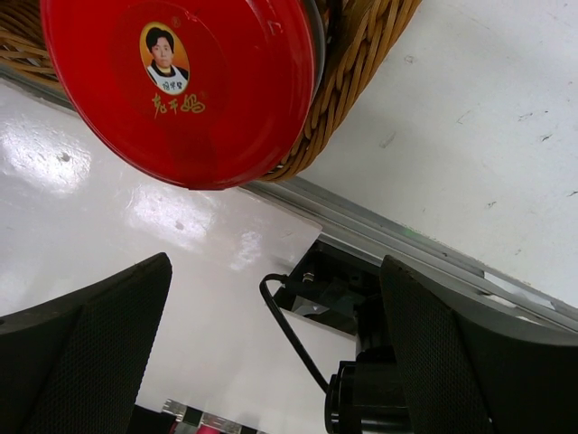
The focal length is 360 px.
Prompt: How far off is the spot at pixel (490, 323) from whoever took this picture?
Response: From the lens, the spot at pixel (490, 323) is about 7.7 centimeters away.

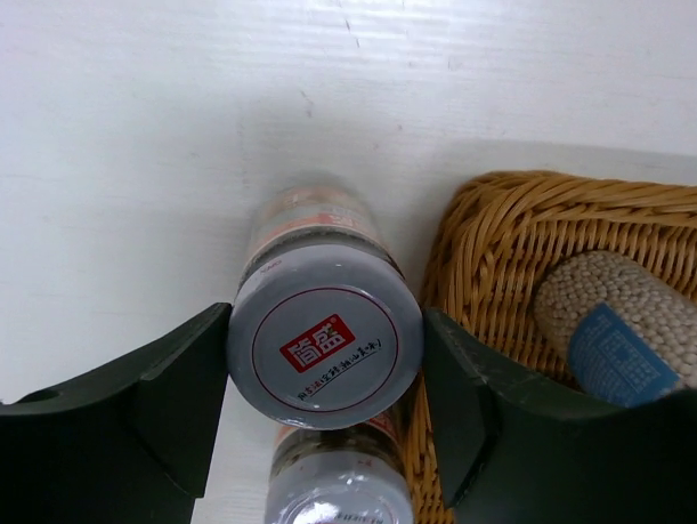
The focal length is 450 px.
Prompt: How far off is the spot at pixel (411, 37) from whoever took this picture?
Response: From the lens, the spot at pixel (411, 37) is about 19.6 centimeters away.

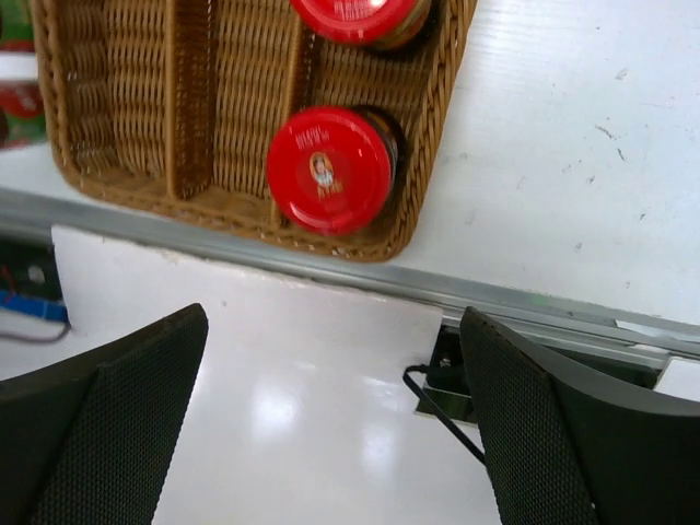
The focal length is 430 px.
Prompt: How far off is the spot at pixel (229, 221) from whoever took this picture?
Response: From the lens, the spot at pixel (229, 221) is about 33.7 centimeters away.

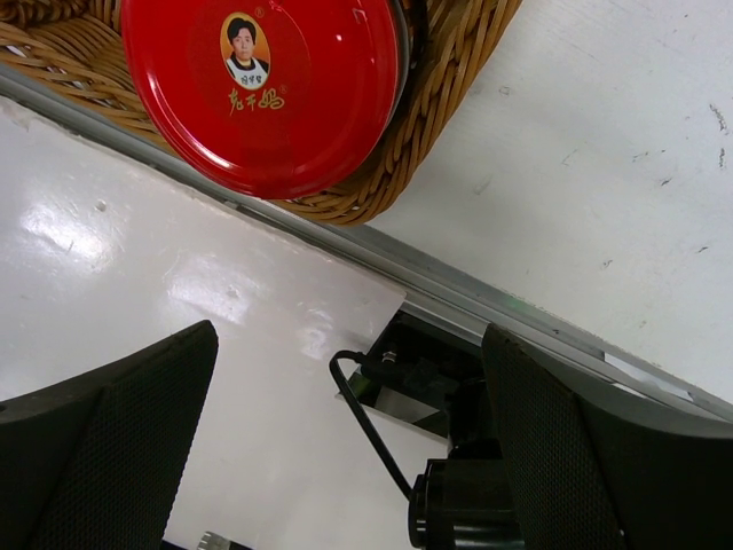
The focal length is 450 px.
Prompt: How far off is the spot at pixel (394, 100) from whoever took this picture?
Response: From the lens, the spot at pixel (394, 100) is about 10.6 centimeters away.

